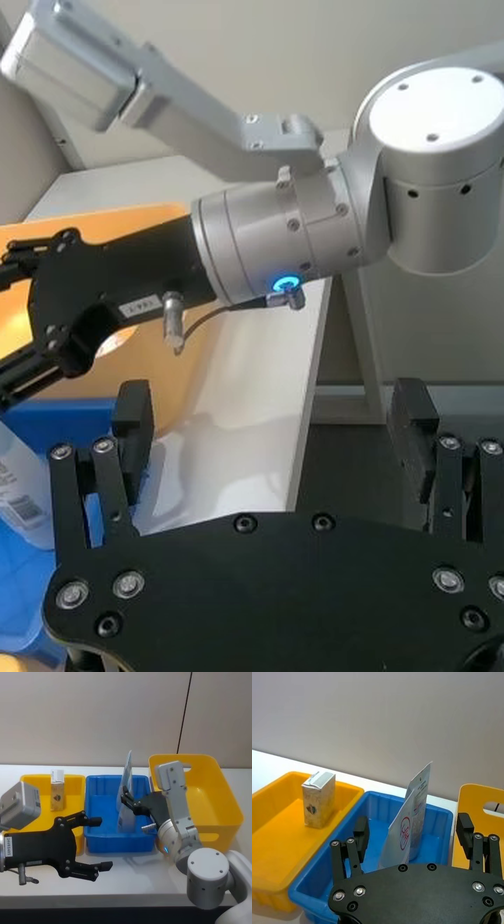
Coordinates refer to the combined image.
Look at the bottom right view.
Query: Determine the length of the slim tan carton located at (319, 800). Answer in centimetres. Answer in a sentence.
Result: Based on the photo, the length of the slim tan carton located at (319, 800) is estimated at 10.6 cm.
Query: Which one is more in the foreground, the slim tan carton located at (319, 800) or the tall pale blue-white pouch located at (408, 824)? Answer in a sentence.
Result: Between the slim tan carton located at (319, 800) and the tall pale blue-white pouch located at (408, 824), the one closer to the camera is the tall pale blue-white pouch.
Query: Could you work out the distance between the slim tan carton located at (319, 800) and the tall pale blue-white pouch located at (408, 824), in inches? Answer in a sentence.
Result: A straight line from the slim tan carton located at (319, 800) to the tall pale blue-white pouch located at (408, 824) would be 7.1 in long.
